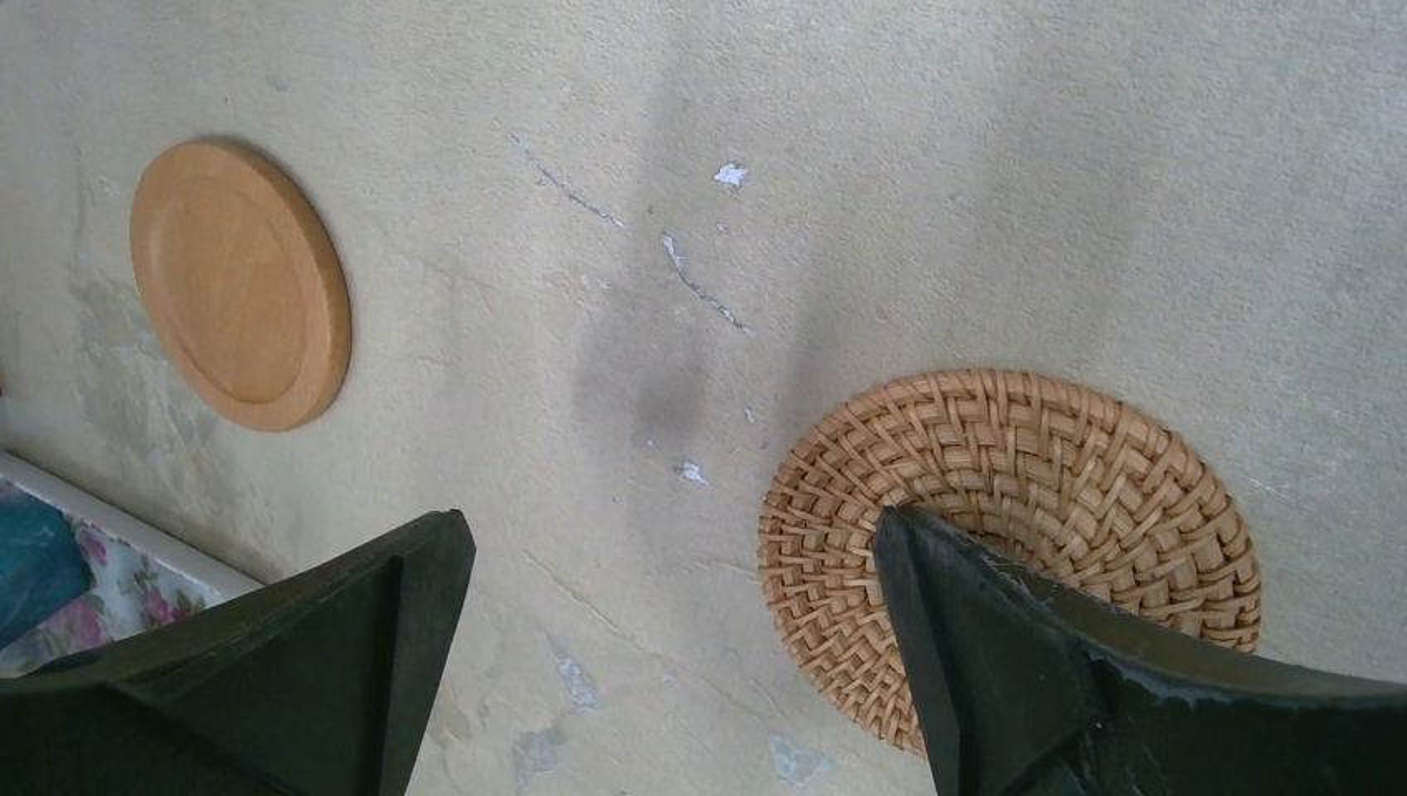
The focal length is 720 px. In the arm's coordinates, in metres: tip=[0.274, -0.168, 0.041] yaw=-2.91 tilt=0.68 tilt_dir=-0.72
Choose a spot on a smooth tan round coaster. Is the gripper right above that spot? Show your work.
Smooth tan round coaster: pixel (241, 286)
Spot straight below the gripper: (731, 478)
Gap right in the image ≈ -0.158 m
Gap up in the image ≈ 0.039 m
Image right, in the arm's axes = (cos(yaw), sin(yaw)) = (cos(-2.91), sin(-2.91)) = (-0.973, -0.230)
Image up, in the arm's axes = (-sin(yaw), cos(yaw)) = (0.230, -0.973)
Move = gap right * image right + gap up * image up = -0.158 * (-0.973, -0.230) + 0.039 * (0.230, -0.973) = (0.163, -0.002) m
New position = tip + move = (0.274, -0.168) + (0.163, -0.002) = (0.437, -0.170) m
Distance to move = sqrt(0.163^2 + (-0.002)^2) = 0.163 m
Lined up (within 0.02 m)? 0.163 >= 0.02, so no
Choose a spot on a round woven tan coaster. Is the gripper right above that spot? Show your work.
Round woven tan coaster: pixel (1047, 468)
Spot straight below the gripper: (731, 478)
Gap right in the image ≈ 0.068 m
Gap up in the image ≈ 0.015 m
Image right, in the arm's axes = (cos(yaw), sin(yaw)) = (cos(-2.91), sin(-2.91)) = (-0.973, -0.230)
Image up, in the arm's axes = (-sin(yaw), cos(yaw)) = (0.230, -0.973)
Move = gap right * image right + gap up * image up = 0.068 * (-0.973, -0.230) + 0.015 * (0.230, -0.973) = (-0.063, -0.030) m
New position = tip + move = (0.274, -0.168) + (-0.063, -0.030) = (0.211, -0.198) m
Distance to move = sqrt((-0.063)^2 + (-0.030)^2) = 0.070 m
Lined up (within 0.02 m)? 0.070 >= 0.02, so no
